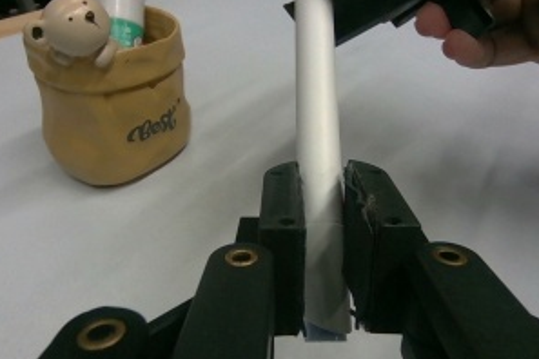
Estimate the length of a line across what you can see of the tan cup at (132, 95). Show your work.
Real size ~ 7.4 cm
Edge pixels: (43, 115), (183, 85)
Size in the image = sqrt((183 - 43)**2 + (115 - 85)**2) = 143 px
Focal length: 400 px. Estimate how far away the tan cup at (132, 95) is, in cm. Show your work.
Distance from the camera = focal length * real size / size in the image = 400 * 7.4 / 143 = 20.7 cm
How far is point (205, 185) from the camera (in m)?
0.233
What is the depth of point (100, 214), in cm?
21.1
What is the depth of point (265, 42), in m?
0.393
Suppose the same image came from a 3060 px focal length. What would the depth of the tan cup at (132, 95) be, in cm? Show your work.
Distance from the camera = focal length * real size / size in the image = 3060 * 7.4 / 143 = 158.3 cm
